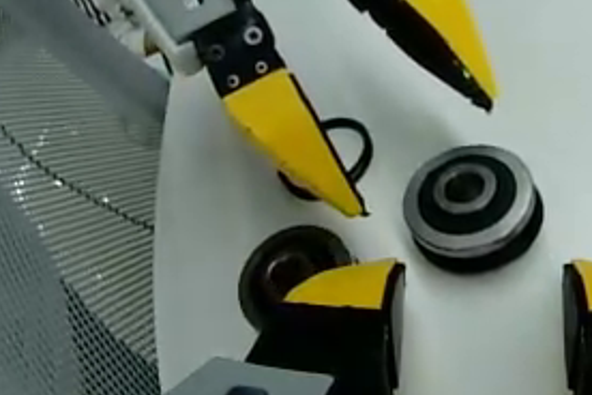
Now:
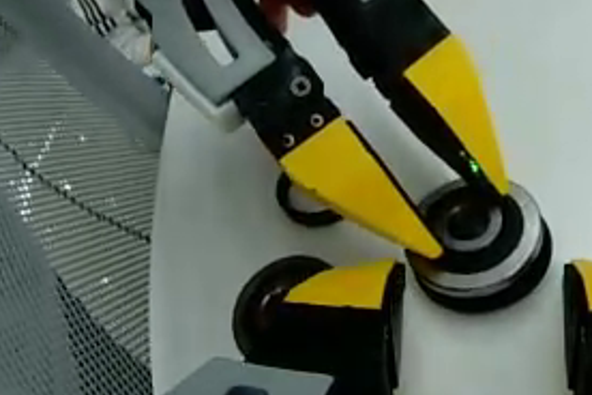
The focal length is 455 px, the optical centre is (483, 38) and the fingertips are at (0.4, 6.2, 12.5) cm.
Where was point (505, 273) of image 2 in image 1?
[498, 234]
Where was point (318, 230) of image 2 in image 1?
[312, 204]
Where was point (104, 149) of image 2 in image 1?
[105, 136]
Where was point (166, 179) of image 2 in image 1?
[168, 164]
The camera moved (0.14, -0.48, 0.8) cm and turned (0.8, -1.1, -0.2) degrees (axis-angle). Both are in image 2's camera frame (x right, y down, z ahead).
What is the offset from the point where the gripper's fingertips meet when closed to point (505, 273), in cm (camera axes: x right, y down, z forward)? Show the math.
In image 1: (498, 234)
Lens distortion: too large to triangulate
Estimated depth ~ 11.1 cm
Right of the camera ~ 0.6 cm
Down from the camera ~ 6.3 cm
From the fingertips = (right, down, depth) - fingertips = (0.6, 6.3, 11.1) - (0.4, 6.2, 12.5) = (0.2, 0.1, -1.4) cm
Would closing now pinch that exact spot? yes
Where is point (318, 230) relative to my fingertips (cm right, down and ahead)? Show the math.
In image 1: (312, 204)
Lens distortion: too large to triangulate
Estimated depth ~ 15.1 cm
Right of the camera ~ -6.1 cm
Down from the camera ~ 7.2 cm
From the fingertips = (right, down, depth) - fingertips = (-6.1, 7.2, 15.1) - (0.4, 6.2, 12.5) = (-6.5, 1.0, 2.6) cm
Would closing now pinch that exact spot? no
